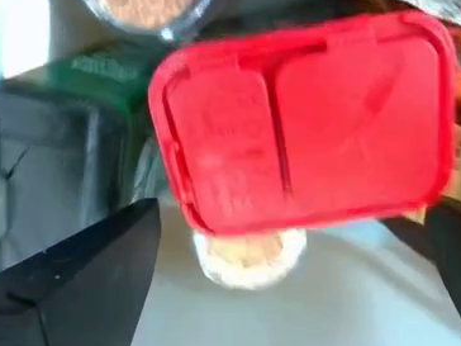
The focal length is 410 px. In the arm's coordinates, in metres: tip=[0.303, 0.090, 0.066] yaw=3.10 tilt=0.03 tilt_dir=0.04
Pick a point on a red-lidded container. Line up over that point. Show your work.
Red-lidded container: at (304, 137)
Where the gripper would land: (302, 218)
Offset right in the picture ≈ -0.001 m
Offset up in the picture ≈ 0.026 m
Picture right, in the arm's axes = (cos(yaw), sin(yaw)) = (cos(3.10), sin(3.10)) = (-0.999, 0.042)
Picture up, in the arm's axes = (-sin(yaw), cos(yaw)) = (-0.042, -0.999)
Move = offset right × picture right + offset up × picture up = -0.001 × (-0.999, 0.042) + 0.026 × (-0.042, -0.999) = (0.000, -0.026) m
Goal = tip + move = (0.303, 0.090) + (0.000, -0.026) = (0.303, 0.064) m
Distance to move = √(0.000² + (-0.026)²) = 0.026 m
Lined up before moving (within 0.02 m)? 0.026 ≥ 0.02, so no
